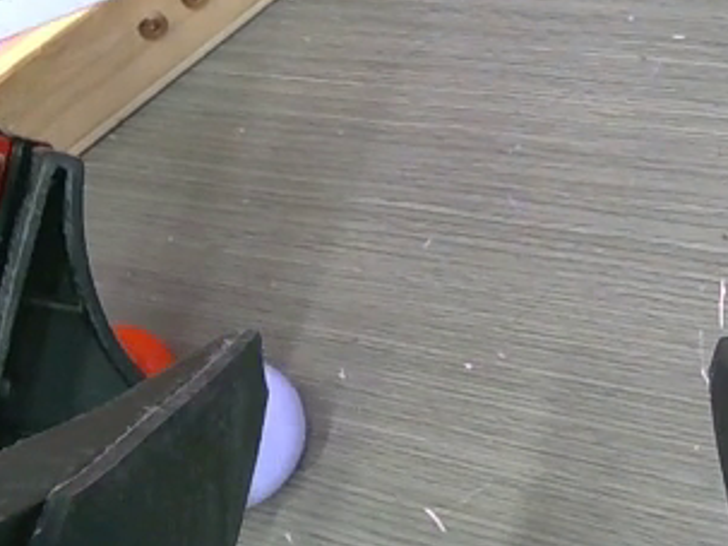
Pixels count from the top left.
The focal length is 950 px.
the spot at pixel column 234, row 220 depth from viewpoint: 37.6 cm.
the spot at pixel column 212, row 371 depth from viewpoint: 13.2 cm.
the spot at pixel column 111, row 111 distance to camera: 41.3 cm.
the spot at pixel column 291, row 114 vs the spot at pixel column 42, row 222 closest: The spot at pixel column 42, row 222.
shallower of the spot at pixel column 138, row 508 and the spot at pixel column 443, row 525: The spot at pixel column 138, row 508.
